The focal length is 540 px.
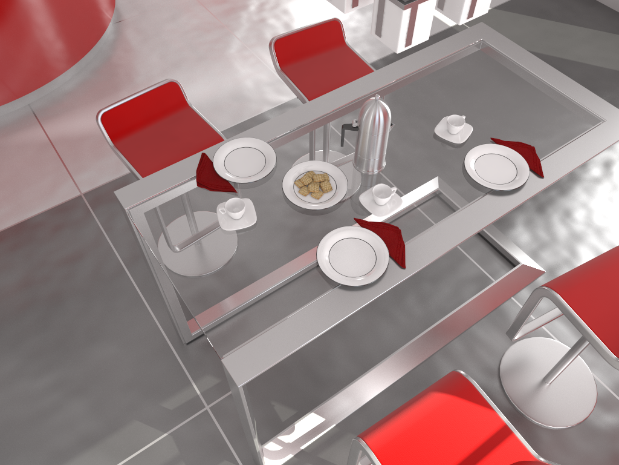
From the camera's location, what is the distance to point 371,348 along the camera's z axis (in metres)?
2.50

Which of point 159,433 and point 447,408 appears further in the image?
point 159,433

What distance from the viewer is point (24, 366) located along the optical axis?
2446 millimetres

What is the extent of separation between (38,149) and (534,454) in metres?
3.10

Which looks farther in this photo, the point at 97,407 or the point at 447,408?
the point at 97,407

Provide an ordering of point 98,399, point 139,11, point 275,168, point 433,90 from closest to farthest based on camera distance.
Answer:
1. point 275,168
2. point 433,90
3. point 98,399
4. point 139,11

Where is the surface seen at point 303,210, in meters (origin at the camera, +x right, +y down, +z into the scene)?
(-0.02, -0.07, 1.70)

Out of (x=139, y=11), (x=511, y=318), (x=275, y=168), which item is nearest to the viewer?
(x=275, y=168)

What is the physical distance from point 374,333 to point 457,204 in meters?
1.01

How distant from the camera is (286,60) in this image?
2.57 m

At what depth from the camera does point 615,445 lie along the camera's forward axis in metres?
2.24

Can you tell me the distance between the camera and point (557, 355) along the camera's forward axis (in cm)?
246

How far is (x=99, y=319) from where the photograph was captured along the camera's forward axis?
259 cm

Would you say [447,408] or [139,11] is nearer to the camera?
[447,408]

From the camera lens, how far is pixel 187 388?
93.8 inches

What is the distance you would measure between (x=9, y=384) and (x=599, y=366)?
2.67 metres

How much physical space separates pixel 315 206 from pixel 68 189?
6.49ft

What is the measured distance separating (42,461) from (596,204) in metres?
3.04

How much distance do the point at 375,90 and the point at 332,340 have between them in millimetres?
1158

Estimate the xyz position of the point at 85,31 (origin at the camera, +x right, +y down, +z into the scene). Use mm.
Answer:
(-1511, -1356, 3617)

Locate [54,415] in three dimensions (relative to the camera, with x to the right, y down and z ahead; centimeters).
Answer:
(-110, 79, 231)

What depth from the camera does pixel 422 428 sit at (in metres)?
1.56

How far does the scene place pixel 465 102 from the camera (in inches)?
79.4
